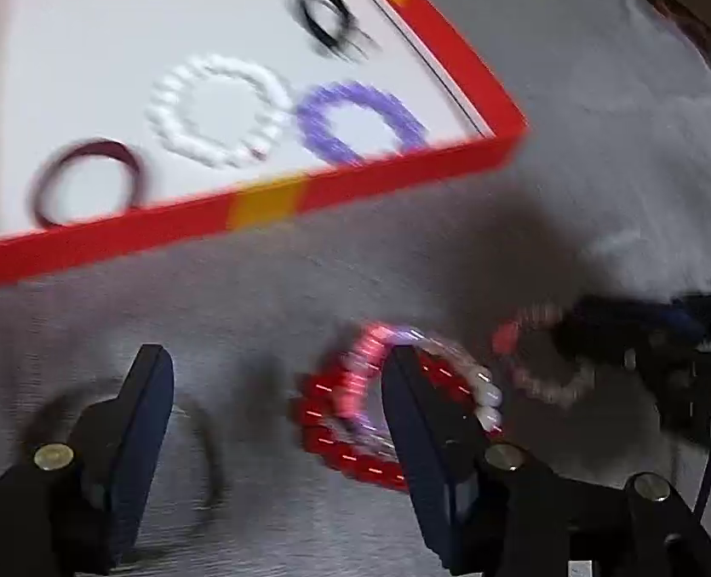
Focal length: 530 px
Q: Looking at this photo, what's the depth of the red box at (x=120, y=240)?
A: Approximately 17.4 cm
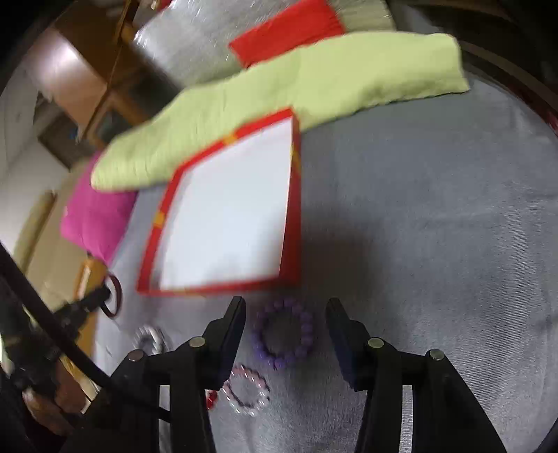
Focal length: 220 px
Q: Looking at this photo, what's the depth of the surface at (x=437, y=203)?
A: Approximately 15.2 cm
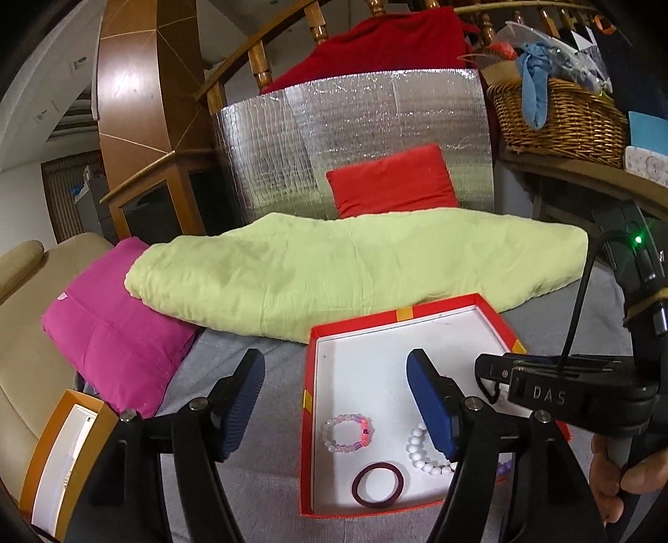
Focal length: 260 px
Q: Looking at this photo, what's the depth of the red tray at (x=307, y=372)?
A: Approximately 30.8 cm
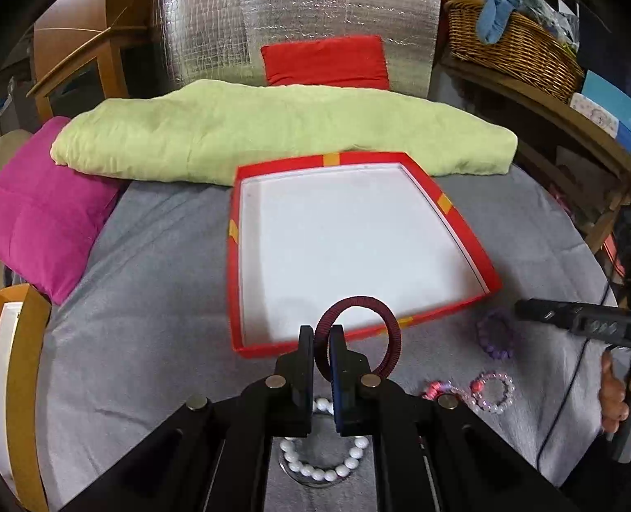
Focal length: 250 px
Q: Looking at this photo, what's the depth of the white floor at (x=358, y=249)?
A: Approximately 27.2 cm
